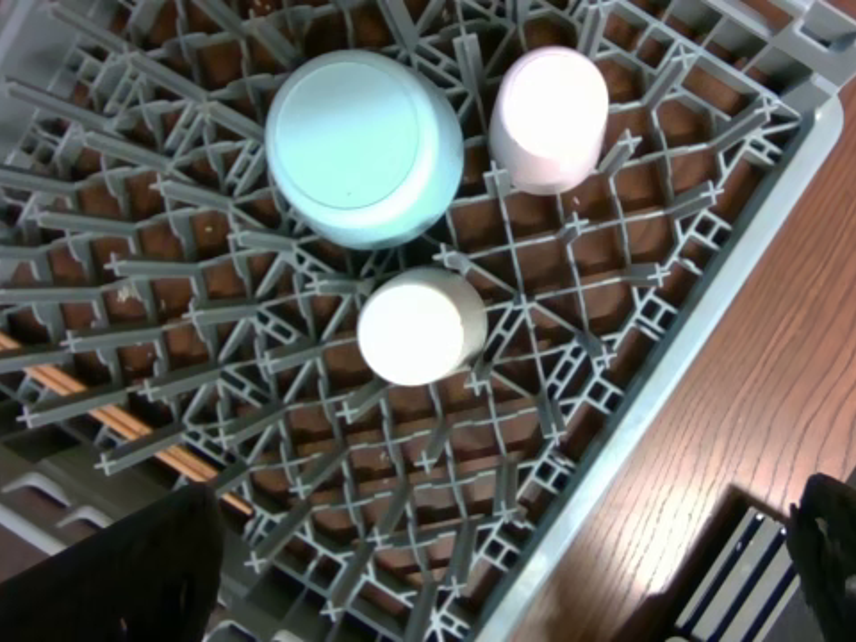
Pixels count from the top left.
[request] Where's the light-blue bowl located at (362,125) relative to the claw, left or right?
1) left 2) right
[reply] 1
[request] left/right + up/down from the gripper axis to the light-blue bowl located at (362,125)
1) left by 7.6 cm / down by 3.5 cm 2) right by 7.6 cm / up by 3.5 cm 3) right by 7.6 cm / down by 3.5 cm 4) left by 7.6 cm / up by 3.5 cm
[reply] 4
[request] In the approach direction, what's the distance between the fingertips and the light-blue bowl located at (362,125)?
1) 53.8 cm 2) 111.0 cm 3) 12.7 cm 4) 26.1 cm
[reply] 4
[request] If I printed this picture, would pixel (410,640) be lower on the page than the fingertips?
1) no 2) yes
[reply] 2
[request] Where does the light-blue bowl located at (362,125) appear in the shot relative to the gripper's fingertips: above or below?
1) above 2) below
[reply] 1
